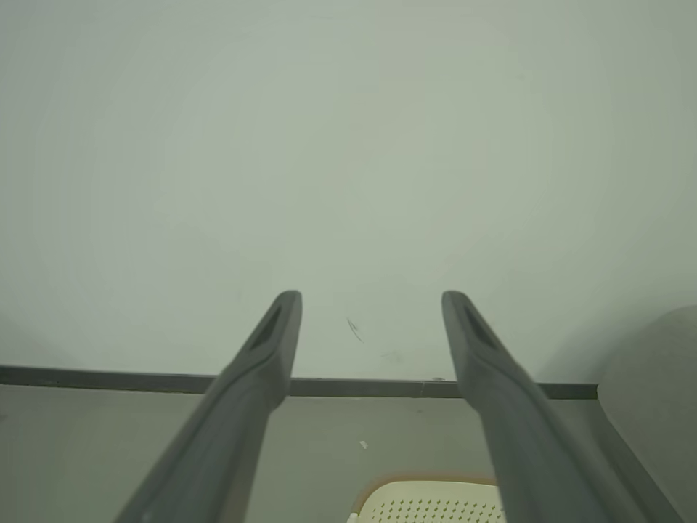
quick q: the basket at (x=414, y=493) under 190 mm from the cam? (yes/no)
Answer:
no
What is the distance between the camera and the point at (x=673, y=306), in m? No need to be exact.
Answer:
Around 0.63 m.
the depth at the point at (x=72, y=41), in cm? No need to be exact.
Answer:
Its depth is about 44 cm.
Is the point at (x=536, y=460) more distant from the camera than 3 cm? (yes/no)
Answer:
yes
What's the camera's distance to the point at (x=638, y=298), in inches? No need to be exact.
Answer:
Roughly 24 in.
